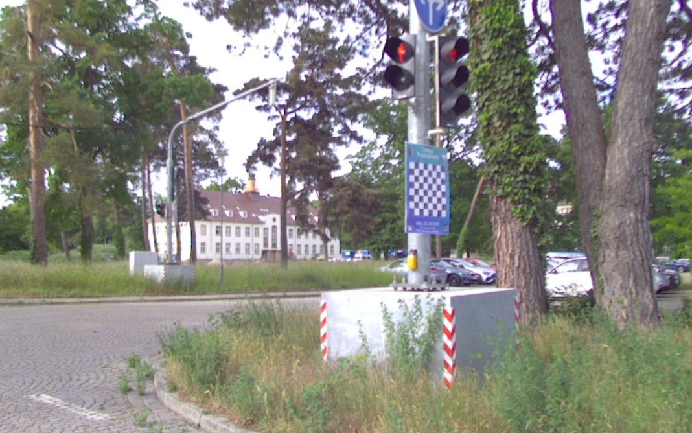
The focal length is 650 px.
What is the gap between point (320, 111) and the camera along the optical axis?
4225 cm

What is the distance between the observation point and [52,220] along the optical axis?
1310 inches

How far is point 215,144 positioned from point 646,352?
196 feet

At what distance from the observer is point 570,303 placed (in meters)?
10.2

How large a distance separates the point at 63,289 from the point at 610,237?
19652 millimetres

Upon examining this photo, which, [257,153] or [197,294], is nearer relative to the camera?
[197,294]

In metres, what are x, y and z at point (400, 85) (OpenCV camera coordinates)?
(0.49, -1.20, 6.23)

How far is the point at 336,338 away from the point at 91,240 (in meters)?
30.3

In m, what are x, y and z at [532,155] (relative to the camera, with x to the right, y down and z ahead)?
(2.42, -0.78, 8.77)

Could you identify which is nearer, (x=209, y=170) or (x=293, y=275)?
(x=293, y=275)

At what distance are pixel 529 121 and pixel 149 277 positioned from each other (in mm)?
18084

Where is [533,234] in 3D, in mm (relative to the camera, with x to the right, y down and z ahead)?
(2484, 239, 8908)

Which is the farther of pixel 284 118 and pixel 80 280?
pixel 284 118

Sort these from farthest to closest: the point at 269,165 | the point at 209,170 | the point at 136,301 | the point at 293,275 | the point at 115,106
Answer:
1. the point at 209,170
2. the point at 269,165
3. the point at 115,106
4. the point at 293,275
5. the point at 136,301

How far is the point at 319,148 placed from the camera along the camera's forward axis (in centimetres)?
3891

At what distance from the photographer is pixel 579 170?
378 inches

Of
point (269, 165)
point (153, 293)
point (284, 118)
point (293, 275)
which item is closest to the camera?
point (153, 293)

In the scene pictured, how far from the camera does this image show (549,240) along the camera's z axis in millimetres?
8906

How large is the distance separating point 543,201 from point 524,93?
1.43m

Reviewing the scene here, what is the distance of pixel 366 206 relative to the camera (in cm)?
3731

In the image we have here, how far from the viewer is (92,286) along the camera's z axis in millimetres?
23240

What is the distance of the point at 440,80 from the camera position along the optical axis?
622 cm

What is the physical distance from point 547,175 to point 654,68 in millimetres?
2131
